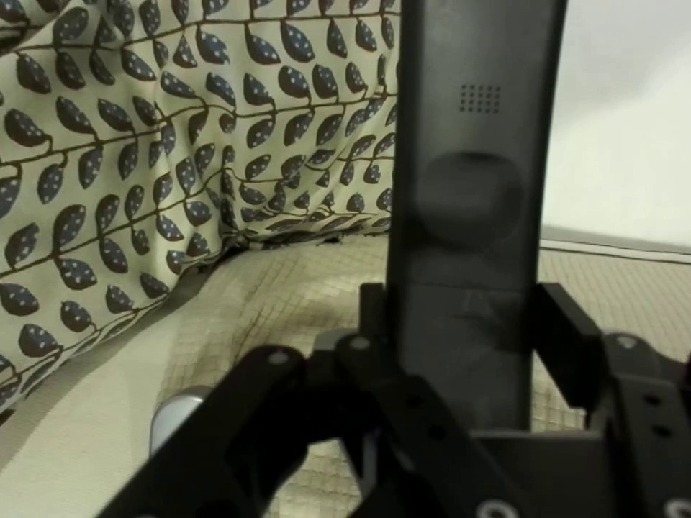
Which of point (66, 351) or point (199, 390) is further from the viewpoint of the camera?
point (66, 351)

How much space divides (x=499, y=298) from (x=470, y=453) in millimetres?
88

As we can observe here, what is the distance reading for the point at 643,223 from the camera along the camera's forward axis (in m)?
0.38

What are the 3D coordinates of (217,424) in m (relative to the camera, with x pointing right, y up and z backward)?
(-0.023, -0.030, -0.097)

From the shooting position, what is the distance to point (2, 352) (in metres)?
0.23

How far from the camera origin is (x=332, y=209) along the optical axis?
347 mm

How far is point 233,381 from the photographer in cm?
10.9

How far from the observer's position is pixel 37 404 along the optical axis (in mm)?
267

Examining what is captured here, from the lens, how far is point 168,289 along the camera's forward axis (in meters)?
0.29

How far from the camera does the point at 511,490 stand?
0.07 meters

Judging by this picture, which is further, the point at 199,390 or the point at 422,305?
the point at 199,390

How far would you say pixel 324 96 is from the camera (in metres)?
0.29

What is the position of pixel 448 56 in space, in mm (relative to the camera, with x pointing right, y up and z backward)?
(30, 58, -150)

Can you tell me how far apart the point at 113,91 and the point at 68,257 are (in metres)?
0.09

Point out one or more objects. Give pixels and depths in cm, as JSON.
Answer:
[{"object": "black remote", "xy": [473, 201], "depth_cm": 15.7}]

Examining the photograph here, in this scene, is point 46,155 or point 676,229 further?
point 676,229

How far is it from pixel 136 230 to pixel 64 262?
0.130 feet

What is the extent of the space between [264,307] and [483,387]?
0.16 meters
